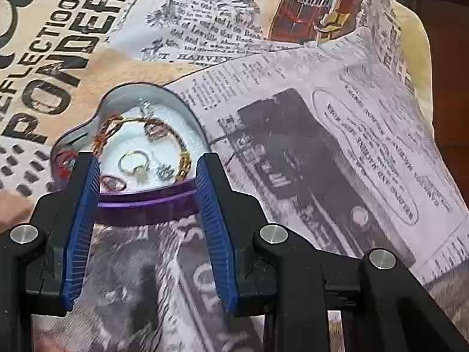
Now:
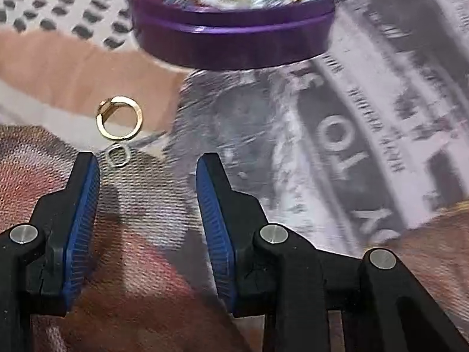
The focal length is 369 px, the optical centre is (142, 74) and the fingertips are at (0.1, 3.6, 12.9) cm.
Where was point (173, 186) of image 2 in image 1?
[84, 312]
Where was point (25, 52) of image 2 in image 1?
out of view
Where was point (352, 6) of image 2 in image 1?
[246, 157]
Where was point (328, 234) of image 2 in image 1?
[194, 349]
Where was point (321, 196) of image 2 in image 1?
[191, 323]
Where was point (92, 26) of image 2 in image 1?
[31, 185]
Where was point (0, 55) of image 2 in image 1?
out of view
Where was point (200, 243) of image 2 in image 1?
out of view
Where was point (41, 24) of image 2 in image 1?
out of view
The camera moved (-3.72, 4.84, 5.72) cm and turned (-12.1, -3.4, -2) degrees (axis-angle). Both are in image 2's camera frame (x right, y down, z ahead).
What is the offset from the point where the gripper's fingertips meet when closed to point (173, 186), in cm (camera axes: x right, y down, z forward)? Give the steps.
In image 1: (84, 312)
Lens distortion: too large to triangulate
Estimated depth: about 13.9 cm
Right of the camera: about 1.2 cm
Down from the camera: about 4.4 cm
Offset = (right, down, depth) - fingertips = (1.2, 4.4, 13.9) - (0.1, 3.6, 12.9) = (1.1, 0.8, 1.0) cm
Between the fingers? maybe
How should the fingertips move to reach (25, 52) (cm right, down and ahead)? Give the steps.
In image 1: out of view, so can't triangulate
Estimated depth: about 18.6 cm
Right of the camera: about -6.1 cm
Down from the camera: about -1.1 cm
Offset = (right, down, depth) - fingertips = (-6.1, -1.1, 18.6) - (0.1, 3.6, 12.9) = (-6.2, -4.7, 5.7) cm
Between the fingers? no
